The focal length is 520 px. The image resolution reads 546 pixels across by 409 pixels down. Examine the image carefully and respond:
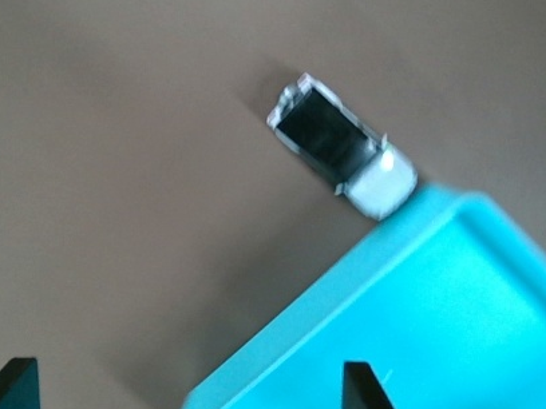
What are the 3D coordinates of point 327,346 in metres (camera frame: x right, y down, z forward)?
(0.048, 0.130, 0.483)

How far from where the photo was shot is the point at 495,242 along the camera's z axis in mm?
419

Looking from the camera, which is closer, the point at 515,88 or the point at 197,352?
the point at 515,88

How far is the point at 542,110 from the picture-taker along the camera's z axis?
0.43 m

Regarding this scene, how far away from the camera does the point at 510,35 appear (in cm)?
42.0

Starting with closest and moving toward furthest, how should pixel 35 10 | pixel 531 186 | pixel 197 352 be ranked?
pixel 35 10, pixel 531 186, pixel 197 352

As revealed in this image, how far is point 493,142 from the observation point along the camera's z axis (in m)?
0.44

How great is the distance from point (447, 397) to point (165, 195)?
0.32m

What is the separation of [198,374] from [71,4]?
0.35 m

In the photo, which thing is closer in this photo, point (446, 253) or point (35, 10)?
point (35, 10)

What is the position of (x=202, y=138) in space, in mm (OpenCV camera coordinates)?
(-61, -57, 439)

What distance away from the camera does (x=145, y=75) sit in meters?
0.43

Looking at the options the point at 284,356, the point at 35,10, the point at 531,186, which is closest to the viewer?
the point at 284,356

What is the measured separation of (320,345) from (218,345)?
0.307 ft

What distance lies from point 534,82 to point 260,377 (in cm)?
31.7

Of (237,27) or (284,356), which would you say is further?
(237,27)

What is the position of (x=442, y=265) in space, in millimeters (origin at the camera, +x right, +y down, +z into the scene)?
(146, 53, 466)

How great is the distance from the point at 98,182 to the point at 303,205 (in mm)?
181

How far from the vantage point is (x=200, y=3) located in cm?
41.2

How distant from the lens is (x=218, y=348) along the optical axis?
1.588ft

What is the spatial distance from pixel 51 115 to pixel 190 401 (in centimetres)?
28.4

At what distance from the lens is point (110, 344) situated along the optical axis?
0.48 m

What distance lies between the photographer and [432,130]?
0.44 meters
